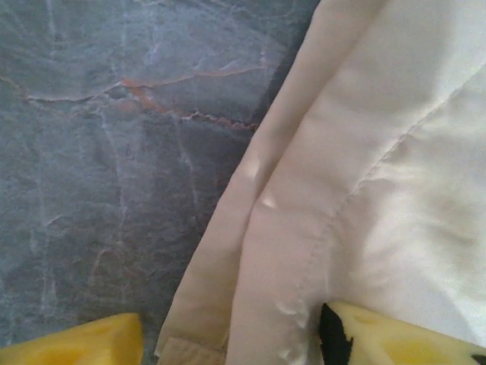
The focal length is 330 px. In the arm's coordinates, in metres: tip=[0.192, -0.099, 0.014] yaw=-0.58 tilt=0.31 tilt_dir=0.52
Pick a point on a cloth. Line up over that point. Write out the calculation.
Cloth: pixel (358, 200)
Where the gripper would land: (230, 320)
Error right in the picture: about 0.038 m
Error up in the picture: about 0.033 m
Picture right, in the arm's axes = (cos(yaw), sin(yaw)) = (cos(-0.58), sin(-0.58)) = (0.836, -0.548)
Picture up, in the arm's axes = (-sin(yaw), cos(yaw)) = (0.548, 0.836)
Move = error right * picture right + error up * picture up = 0.038 * (0.836, -0.548) + 0.033 * (0.548, 0.836) = (0.050, 0.007) m
Target = tip + move = (0.192, -0.099) + (0.050, 0.007) = (0.242, -0.092) m
Distance to move = sqrt(0.050^2 + 0.007^2) = 0.050 m
Lined up to begin with (within 0.02 m)? 0.050 >= 0.02, so no
